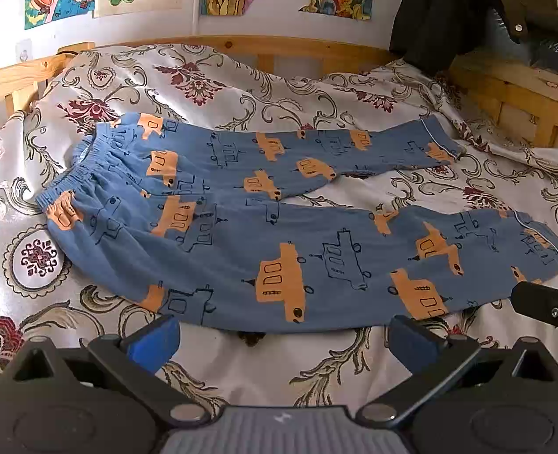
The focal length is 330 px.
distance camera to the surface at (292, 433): 2.1 in.
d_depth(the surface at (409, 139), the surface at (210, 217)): 10.3 in.
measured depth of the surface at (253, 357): 8.3 in.
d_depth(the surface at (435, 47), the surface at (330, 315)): 14.9 in.
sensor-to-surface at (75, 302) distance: 8.7 in.
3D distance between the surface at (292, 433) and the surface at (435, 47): 32.5 in.
